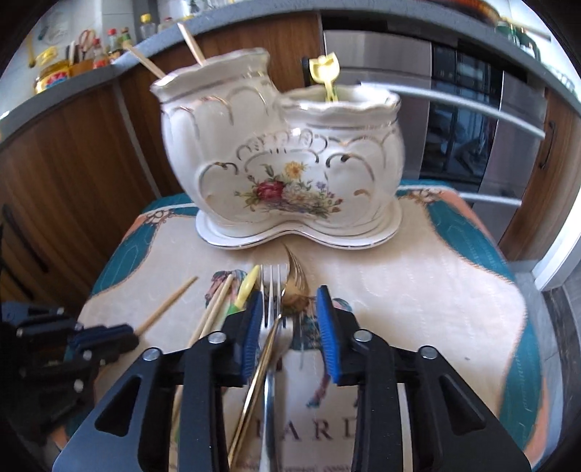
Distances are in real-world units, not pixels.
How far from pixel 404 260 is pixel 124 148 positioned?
0.601 m

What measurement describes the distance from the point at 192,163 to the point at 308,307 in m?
0.121

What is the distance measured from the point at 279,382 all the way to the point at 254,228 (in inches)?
4.50

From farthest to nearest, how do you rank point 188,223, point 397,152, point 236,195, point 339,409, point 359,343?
point 188,223 > point 236,195 > point 397,152 > point 339,409 > point 359,343

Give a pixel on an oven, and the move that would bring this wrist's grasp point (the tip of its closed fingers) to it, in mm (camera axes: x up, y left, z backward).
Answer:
[465, 120], offset (847, -1181, -872)

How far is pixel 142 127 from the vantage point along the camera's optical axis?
0.404 meters

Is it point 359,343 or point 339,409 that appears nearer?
point 359,343

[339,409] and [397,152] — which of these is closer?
[339,409]

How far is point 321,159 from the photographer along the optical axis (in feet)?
0.386

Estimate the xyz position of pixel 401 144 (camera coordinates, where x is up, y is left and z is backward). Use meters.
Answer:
(0.063, -0.073, -0.125)

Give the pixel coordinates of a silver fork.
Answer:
(271,291)

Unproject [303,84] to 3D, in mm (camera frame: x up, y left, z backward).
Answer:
(278, -23, -330)

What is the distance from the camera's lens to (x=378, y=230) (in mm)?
160

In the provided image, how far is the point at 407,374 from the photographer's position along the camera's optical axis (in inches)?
2.37

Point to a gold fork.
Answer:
(296, 287)

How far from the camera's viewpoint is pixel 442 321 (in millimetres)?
121

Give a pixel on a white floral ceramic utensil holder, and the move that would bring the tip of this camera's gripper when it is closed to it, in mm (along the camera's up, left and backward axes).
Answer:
(280, 167), offset (80, 8, -1)

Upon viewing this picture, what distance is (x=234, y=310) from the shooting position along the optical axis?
0.139 meters

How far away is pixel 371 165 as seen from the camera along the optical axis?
0.115m

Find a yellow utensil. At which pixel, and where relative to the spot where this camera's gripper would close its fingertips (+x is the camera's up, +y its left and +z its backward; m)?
(325, 73), offset (0.166, -0.026, -0.008)

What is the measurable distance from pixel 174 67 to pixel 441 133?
148.1 cm

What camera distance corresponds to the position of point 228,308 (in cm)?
15.5
